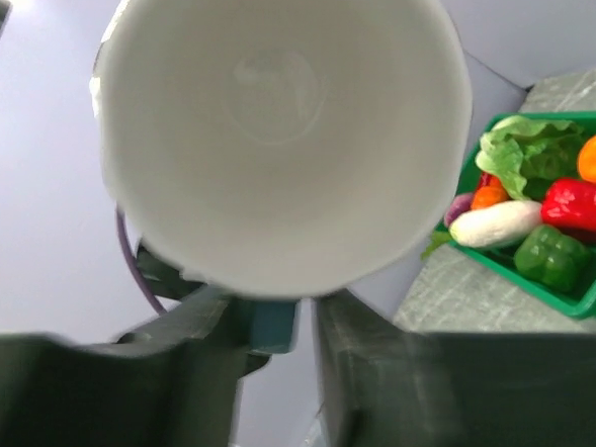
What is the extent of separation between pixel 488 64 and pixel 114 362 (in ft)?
2.963

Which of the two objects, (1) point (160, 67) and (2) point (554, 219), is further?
(2) point (554, 219)

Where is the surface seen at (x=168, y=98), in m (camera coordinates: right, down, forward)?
(-0.032, -0.031, 0.097)

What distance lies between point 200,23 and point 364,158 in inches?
2.05

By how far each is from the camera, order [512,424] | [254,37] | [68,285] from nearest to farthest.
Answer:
[512,424] → [254,37] → [68,285]

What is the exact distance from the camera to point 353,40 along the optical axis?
0.313 feet

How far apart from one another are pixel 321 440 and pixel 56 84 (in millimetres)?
850

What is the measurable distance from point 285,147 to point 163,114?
3.4 cm

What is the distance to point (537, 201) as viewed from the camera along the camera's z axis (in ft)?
1.789

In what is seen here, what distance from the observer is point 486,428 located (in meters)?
0.031

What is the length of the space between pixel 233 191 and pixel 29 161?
756mm

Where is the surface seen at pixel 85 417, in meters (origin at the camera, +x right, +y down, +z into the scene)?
(-0.022, 0.020, 0.040)

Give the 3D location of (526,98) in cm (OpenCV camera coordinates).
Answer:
(44.7, -24.4, 76.9)

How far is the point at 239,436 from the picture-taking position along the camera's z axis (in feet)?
2.831

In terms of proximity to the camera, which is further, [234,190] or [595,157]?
[595,157]

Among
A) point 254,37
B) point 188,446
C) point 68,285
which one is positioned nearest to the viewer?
point 188,446

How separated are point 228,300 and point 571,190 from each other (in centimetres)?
51.7

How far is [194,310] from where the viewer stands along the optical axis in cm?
9.3

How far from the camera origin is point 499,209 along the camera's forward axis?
0.555 metres

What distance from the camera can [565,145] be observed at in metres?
0.528

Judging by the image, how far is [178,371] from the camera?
58 millimetres

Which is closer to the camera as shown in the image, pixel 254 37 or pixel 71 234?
pixel 254 37

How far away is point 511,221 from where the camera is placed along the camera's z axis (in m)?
0.540
